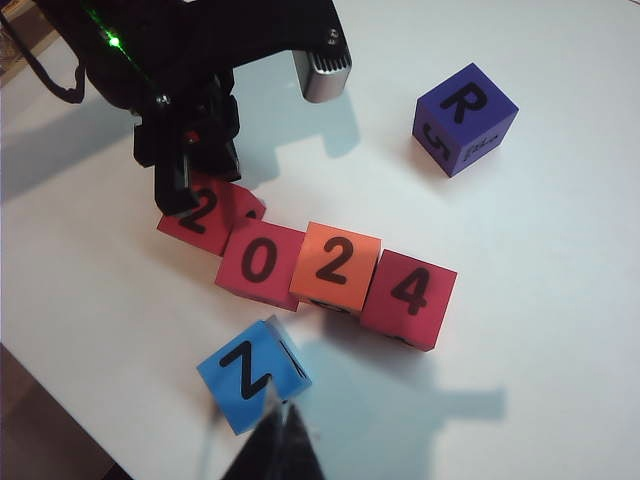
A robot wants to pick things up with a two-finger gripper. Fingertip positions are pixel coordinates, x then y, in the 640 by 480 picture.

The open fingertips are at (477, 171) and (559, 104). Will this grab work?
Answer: No

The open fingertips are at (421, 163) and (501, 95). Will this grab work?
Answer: Yes

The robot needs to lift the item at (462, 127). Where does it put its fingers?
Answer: [[411, 102], [501, 159]]

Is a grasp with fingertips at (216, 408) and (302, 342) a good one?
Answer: Yes

